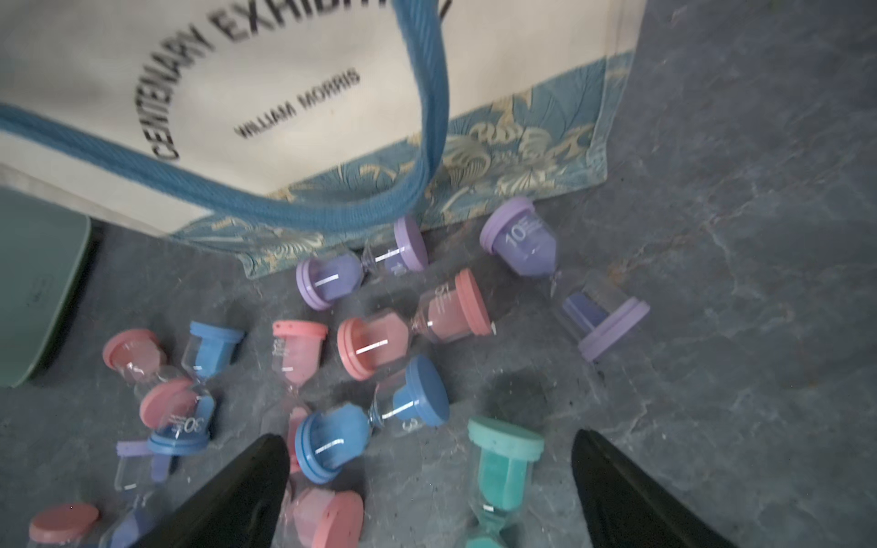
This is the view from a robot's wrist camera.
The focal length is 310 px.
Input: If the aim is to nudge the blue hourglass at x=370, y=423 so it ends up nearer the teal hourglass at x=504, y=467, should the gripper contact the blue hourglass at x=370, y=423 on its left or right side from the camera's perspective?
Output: Left
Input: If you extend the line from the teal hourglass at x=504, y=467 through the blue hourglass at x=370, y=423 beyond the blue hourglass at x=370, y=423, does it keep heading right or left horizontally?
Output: Left
